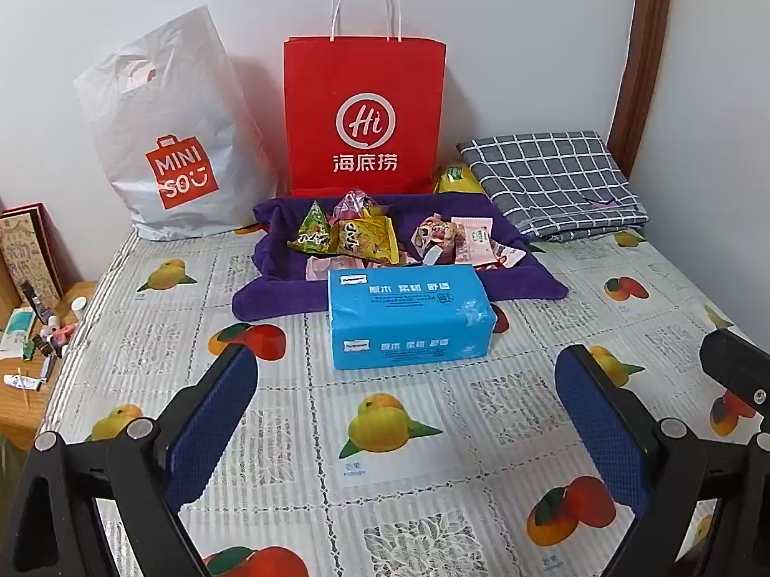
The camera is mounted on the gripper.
### Should the operator aim the camera further left or right to push the white plastic bag at <175, 133> out of the frame sooner?
right

### Suppose the white plastic bag at <175, 133> gets nudged to the left in the picture; would it end up more centred?
no

